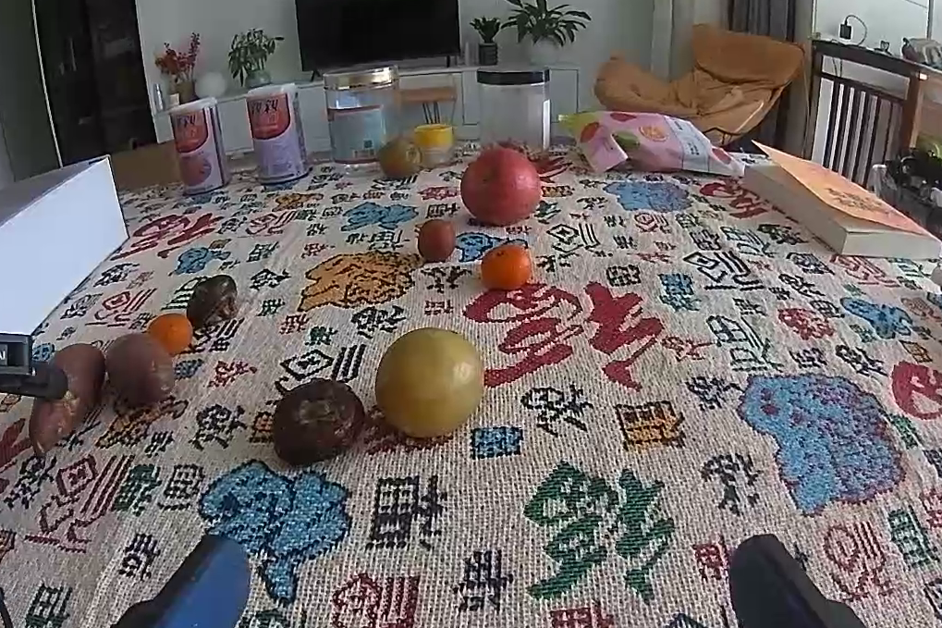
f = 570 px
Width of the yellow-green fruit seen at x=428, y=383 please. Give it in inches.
1.9 in
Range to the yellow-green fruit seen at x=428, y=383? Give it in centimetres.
24.7 cm
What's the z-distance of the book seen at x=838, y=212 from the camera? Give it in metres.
0.439 m
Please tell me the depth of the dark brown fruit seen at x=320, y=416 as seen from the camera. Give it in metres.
0.250 m
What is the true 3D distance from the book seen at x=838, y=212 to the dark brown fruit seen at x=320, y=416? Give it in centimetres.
47.5 cm
